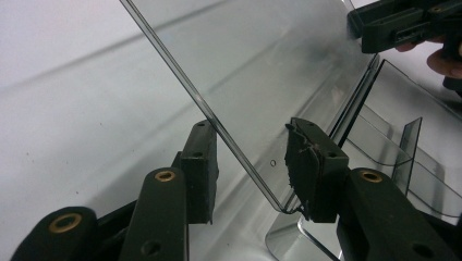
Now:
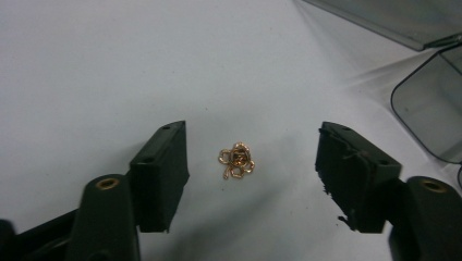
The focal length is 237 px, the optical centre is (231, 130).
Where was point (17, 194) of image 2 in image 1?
out of view
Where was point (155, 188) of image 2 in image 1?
on the gripper
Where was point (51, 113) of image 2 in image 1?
out of view
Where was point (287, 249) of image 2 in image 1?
out of view
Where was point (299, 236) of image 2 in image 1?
out of view
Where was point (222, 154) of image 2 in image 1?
out of view
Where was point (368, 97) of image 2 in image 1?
[241, 242]
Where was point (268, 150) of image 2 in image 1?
out of view
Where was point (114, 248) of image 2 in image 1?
on the gripper
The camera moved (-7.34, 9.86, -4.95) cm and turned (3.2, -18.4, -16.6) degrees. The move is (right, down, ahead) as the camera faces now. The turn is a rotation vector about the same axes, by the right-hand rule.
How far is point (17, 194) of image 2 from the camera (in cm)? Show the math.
Same point in image 1: out of view, so can't triangulate
Estimated depth ≈ 10.2 cm
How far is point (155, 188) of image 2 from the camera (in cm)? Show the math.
Same point in image 1: it moves with the camera, so can't triangulate
Estimated depth ≈ 6.9 cm
